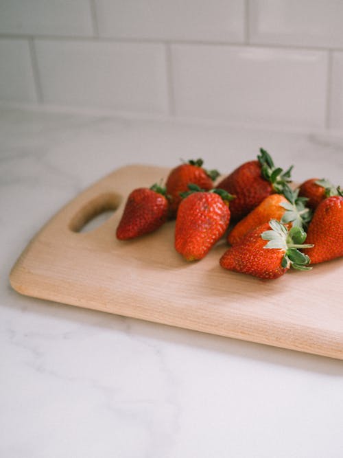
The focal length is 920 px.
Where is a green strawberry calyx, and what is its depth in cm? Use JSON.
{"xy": [214, 190], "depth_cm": 63.3}
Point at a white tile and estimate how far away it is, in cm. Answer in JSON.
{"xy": [250, 84], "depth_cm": 81.9}
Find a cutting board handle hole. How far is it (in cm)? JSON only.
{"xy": [95, 213], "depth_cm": 71.7}
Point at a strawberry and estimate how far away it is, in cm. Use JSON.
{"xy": [267, 251], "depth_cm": 58.1}
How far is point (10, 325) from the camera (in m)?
0.597
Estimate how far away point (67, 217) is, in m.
0.684
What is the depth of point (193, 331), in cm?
58.4
